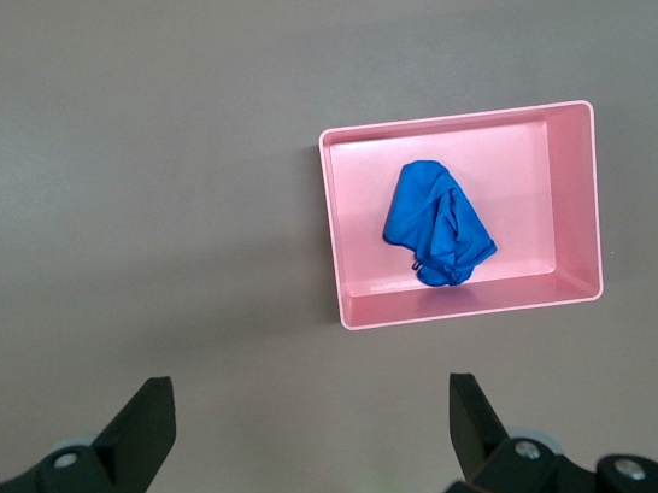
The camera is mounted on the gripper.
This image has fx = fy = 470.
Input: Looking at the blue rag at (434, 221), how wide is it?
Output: ~0.103 m
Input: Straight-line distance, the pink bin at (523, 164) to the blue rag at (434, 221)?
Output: ~0.154 m
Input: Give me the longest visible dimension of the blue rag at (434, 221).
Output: ~0.151 m
